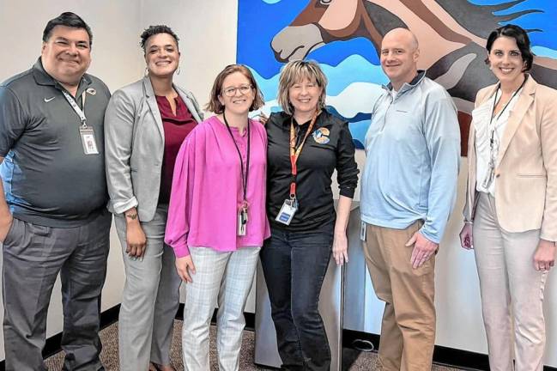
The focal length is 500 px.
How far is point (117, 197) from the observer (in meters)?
2.20

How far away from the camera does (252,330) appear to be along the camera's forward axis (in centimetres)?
322

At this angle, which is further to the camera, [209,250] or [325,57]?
[325,57]

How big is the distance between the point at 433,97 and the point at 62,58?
1.60 meters

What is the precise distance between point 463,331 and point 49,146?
235 cm

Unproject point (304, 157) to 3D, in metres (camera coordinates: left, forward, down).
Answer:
(-0.11, 2.14, -0.12)

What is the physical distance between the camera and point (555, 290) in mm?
2535

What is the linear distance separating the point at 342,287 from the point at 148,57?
144cm

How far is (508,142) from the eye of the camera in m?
2.06

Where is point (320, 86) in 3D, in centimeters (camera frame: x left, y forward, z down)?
(-18, 219, -44)

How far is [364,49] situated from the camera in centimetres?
282

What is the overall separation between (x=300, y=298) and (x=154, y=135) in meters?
0.97

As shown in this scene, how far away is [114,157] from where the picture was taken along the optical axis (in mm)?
2186

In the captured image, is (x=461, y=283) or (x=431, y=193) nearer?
(x=431, y=193)

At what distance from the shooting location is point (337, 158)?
223 centimetres

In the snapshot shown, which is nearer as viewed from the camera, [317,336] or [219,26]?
[317,336]

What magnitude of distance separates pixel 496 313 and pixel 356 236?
81 centimetres

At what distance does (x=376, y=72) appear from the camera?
2807 millimetres

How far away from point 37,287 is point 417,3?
2.37 meters

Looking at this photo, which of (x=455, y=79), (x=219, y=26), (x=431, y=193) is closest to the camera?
(x=431, y=193)

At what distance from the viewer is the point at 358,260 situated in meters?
2.82

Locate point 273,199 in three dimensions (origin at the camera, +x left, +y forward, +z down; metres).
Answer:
(0.02, 2.21, 0.06)

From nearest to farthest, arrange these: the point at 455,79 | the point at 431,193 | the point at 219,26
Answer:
the point at 431,193 → the point at 455,79 → the point at 219,26
